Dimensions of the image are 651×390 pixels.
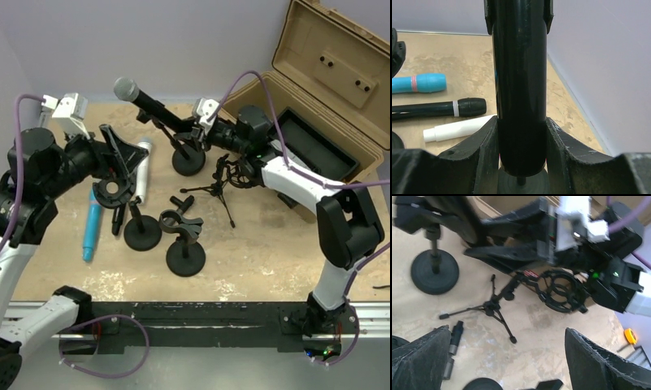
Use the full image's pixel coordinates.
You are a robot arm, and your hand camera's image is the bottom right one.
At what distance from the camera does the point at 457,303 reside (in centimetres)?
54.1

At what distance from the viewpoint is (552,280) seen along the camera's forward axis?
428 millimetres

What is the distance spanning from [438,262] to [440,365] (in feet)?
1.293

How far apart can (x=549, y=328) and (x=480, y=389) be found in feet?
0.899

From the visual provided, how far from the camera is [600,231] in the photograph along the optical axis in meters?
0.239

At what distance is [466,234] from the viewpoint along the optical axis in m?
0.274

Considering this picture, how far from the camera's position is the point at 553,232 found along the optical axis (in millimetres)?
283

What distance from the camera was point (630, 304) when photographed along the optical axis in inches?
13.11

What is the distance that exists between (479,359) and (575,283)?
0.279 meters

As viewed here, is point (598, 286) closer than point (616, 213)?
No

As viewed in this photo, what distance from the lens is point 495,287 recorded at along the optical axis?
2.031ft

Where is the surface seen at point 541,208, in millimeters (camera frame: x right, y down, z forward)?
(26, -107, 282)

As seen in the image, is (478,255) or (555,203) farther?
(555,203)

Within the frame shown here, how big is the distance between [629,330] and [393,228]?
0.836 m

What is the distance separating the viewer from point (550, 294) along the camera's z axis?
423 mm

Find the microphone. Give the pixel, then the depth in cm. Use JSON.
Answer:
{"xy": [447, 196], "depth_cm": 19.4}

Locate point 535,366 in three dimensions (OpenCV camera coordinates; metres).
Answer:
(0.036, 0.194, 0.579)

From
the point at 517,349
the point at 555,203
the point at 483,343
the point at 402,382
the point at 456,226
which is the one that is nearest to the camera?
the point at 402,382
